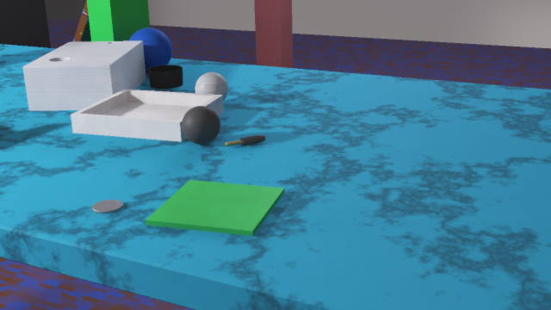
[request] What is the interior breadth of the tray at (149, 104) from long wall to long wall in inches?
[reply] approx. 4 inches
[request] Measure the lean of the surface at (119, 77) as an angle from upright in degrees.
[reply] approx. 0°
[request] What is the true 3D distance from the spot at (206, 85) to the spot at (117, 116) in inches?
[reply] approx. 5 inches
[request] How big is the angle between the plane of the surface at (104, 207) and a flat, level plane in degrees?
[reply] approx. 1°
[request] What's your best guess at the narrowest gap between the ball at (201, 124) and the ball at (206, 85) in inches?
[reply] approx. 4 inches
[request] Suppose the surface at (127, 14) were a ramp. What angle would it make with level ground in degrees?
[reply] approx. 90°
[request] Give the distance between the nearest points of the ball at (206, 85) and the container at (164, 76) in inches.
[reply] approx. 4 inches
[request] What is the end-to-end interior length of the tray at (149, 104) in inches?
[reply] approx. 5 inches
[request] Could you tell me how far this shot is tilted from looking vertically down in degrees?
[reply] approx. 71°
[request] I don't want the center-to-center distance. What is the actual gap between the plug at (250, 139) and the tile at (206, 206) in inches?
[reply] approx. 4 inches
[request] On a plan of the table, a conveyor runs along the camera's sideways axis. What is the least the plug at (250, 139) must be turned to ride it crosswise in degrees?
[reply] approx. 65°
